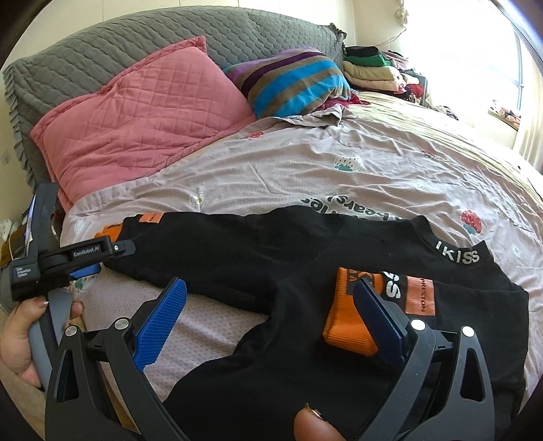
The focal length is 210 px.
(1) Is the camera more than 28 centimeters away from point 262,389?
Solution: no
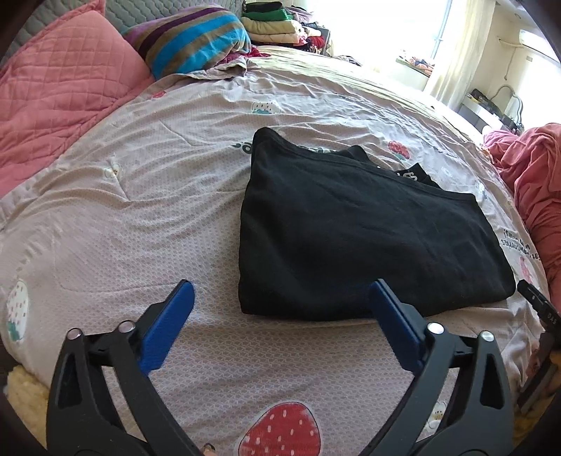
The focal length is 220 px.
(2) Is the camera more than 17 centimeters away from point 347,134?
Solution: yes
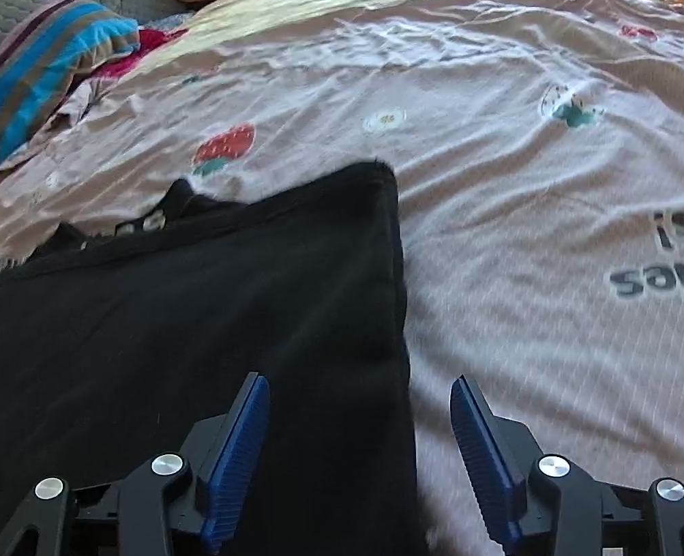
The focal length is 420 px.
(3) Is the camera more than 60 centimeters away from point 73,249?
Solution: no
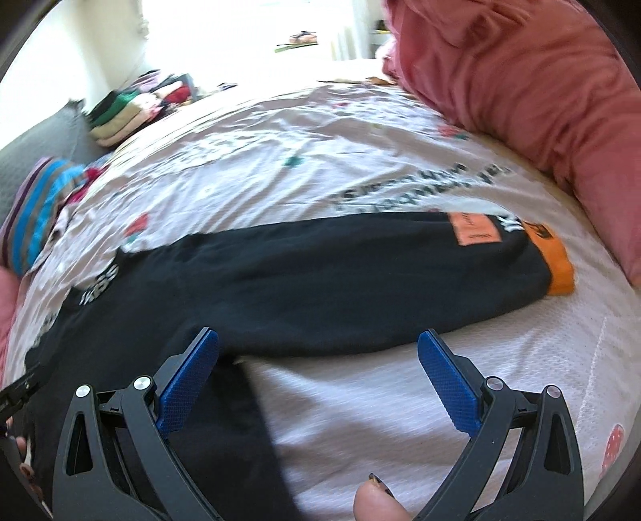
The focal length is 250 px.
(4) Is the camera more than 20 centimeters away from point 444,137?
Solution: yes
